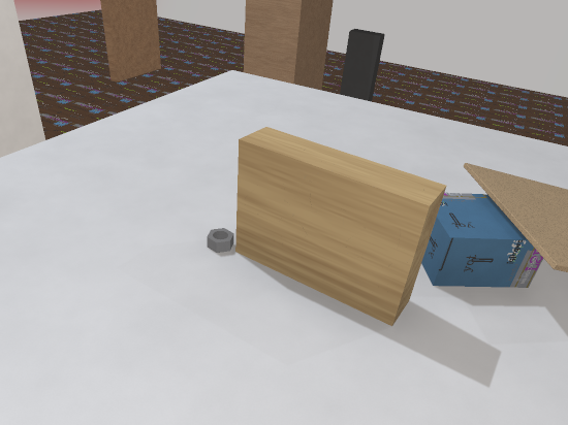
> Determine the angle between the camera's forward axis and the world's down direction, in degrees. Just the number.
59
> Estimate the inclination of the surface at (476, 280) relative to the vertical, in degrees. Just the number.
0
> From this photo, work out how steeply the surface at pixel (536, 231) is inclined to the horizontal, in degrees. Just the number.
11
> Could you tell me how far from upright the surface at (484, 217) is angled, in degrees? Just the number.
90
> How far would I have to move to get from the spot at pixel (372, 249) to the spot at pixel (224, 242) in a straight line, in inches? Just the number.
4.9
